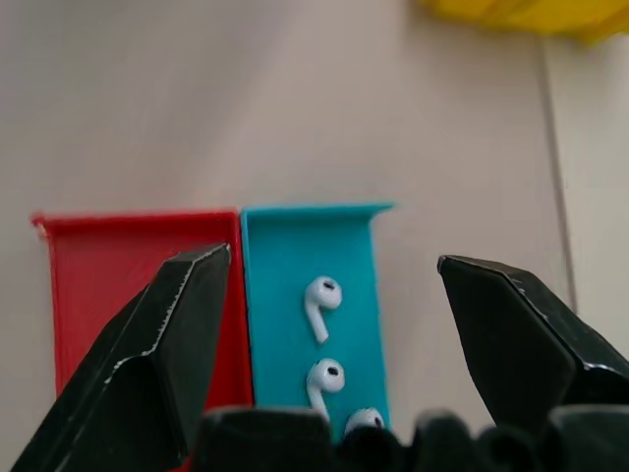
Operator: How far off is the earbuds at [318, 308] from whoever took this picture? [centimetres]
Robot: ~17.3 cm
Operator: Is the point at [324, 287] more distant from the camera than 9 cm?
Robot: yes
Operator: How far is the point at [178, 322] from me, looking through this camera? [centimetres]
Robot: ~6.5 cm
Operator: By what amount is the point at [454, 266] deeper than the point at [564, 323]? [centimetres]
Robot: ~3.2 cm
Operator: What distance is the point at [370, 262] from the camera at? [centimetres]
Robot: ~18.7 cm
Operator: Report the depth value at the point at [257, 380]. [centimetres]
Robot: ~15.6 cm
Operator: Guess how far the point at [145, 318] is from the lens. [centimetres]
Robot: ~6.4 cm
